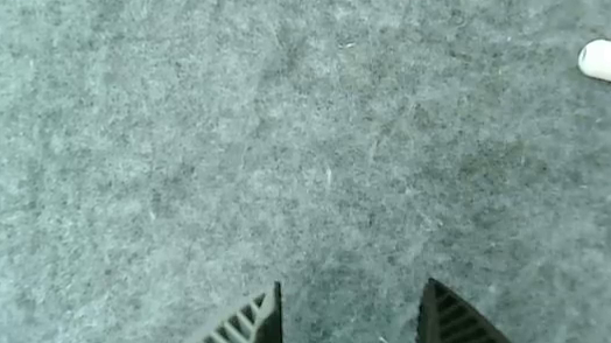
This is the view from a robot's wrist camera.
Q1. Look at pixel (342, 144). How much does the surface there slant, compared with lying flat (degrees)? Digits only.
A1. 0

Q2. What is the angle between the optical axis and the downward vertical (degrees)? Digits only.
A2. 20

